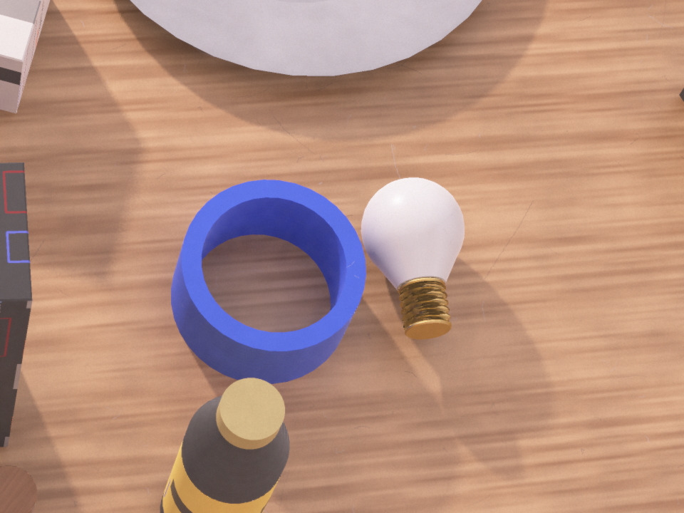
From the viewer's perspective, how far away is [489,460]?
1.292 meters

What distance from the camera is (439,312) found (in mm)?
1279

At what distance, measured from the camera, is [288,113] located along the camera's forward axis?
1.353 metres

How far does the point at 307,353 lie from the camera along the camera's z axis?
125.7 cm

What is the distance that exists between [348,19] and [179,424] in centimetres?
25.9

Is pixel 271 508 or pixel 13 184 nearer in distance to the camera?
pixel 13 184

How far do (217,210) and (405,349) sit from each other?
0.130 meters

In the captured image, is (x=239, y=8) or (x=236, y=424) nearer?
(x=236, y=424)

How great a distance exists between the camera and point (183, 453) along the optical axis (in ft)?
3.795

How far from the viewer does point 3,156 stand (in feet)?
4.303

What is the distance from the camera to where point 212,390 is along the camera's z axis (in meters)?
1.279

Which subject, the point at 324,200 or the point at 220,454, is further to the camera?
the point at 324,200

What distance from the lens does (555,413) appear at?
1.309 meters

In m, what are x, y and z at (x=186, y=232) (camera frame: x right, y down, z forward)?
(-0.084, -0.013, 1.313)

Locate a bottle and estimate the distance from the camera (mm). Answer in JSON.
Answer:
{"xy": [231, 453], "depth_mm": 1125}

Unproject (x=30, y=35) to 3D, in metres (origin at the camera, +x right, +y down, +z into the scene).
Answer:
(-0.163, -0.115, 1.275)

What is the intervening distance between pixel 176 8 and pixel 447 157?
171 mm

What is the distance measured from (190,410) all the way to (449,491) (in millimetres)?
142
